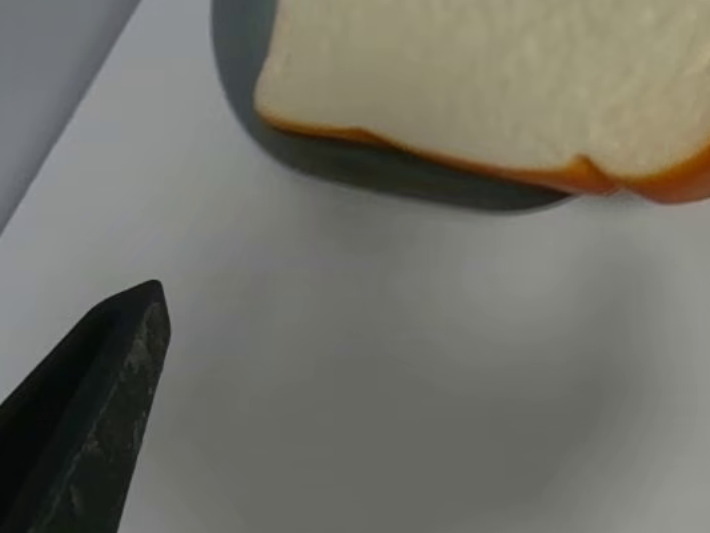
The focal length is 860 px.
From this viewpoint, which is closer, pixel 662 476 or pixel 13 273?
pixel 662 476

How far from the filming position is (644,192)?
7.27 inches

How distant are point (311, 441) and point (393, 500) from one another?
0.117 feet

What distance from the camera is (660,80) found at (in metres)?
0.177

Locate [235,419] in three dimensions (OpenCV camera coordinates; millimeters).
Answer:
(-42, 55, 309)

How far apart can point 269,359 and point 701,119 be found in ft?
0.566

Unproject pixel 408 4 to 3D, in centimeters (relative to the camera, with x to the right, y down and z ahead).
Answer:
(1.4, -6.6, 22.0)

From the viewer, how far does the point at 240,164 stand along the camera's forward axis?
0.980 ft

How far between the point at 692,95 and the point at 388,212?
4.46 inches

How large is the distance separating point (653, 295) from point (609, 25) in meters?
0.076

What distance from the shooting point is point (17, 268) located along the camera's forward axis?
367 millimetres

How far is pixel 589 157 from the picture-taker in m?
0.187

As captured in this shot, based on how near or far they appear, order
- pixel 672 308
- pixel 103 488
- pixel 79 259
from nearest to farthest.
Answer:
pixel 103 488
pixel 672 308
pixel 79 259

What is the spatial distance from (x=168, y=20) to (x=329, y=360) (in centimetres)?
13.3

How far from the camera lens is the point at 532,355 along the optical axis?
0.245 meters

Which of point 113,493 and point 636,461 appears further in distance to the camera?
point 636,461

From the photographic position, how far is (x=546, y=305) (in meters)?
0.242

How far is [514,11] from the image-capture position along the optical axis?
20.0 centimetres

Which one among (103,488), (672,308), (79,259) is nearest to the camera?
(103,488)

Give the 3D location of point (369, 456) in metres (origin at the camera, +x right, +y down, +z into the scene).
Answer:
(0.005, 0.062, 0.279)

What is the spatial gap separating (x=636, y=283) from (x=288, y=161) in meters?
0.121

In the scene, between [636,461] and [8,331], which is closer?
[636,461]

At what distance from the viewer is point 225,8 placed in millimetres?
295
